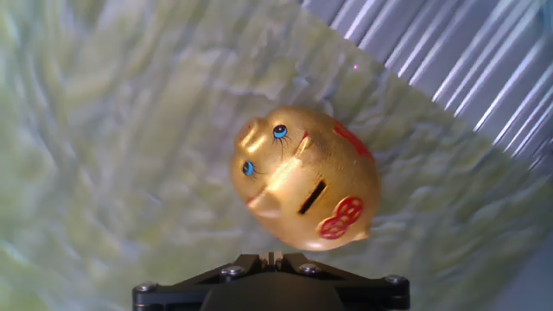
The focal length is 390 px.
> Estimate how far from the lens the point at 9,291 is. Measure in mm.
It's roughly 436 millimetres from the lens.
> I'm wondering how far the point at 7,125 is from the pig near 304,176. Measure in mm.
Close to 287 millimetres.
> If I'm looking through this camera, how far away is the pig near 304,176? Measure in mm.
It's roughly 332 millimetres from the lens.
